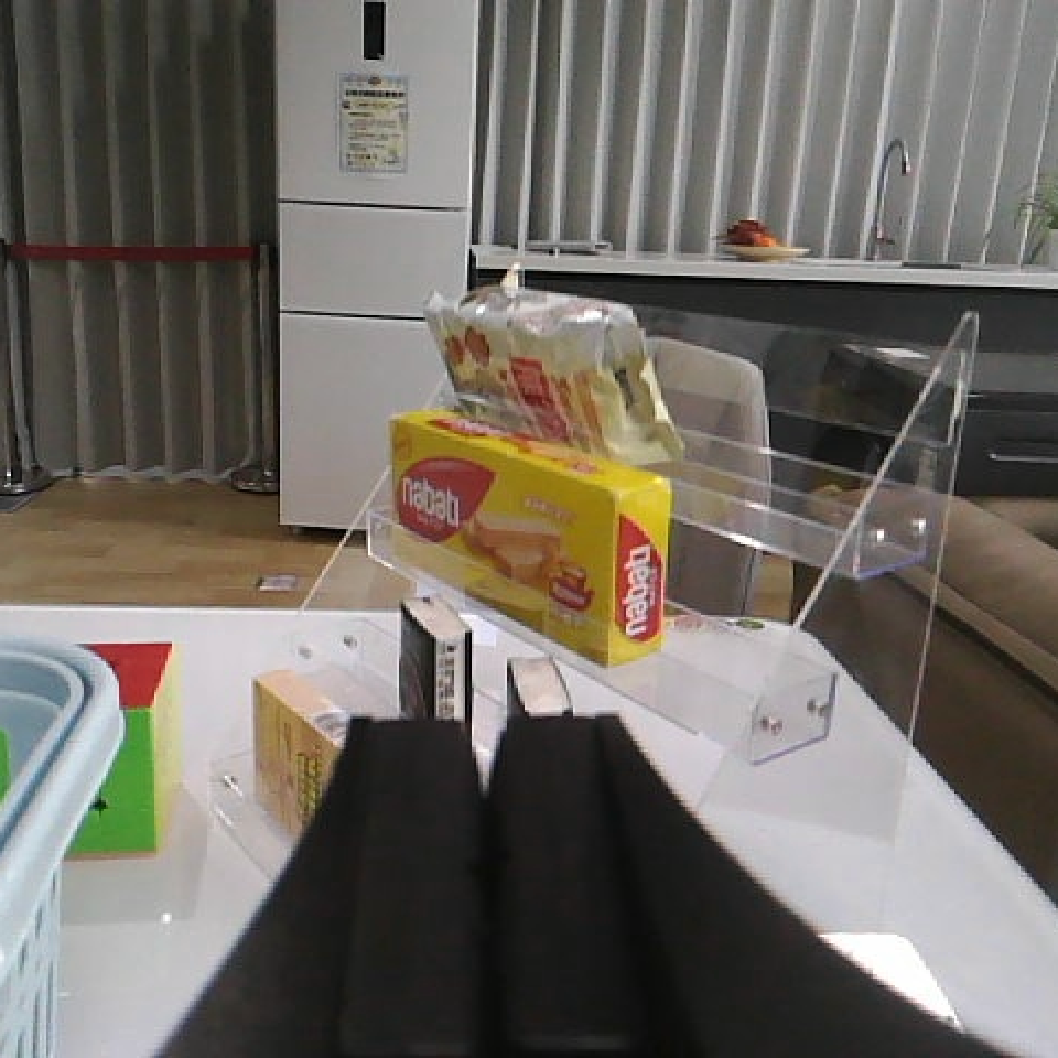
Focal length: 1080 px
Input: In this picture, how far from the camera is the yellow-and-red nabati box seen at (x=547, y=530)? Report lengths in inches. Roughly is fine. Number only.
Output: 21
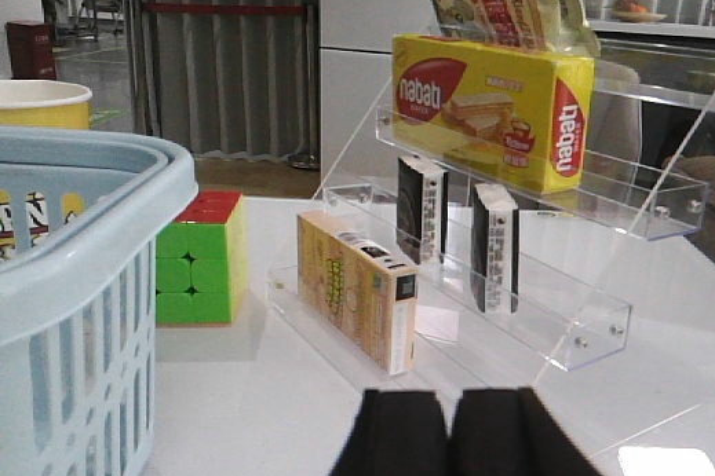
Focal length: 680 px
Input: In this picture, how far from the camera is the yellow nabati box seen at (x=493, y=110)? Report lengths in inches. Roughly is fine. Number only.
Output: 19
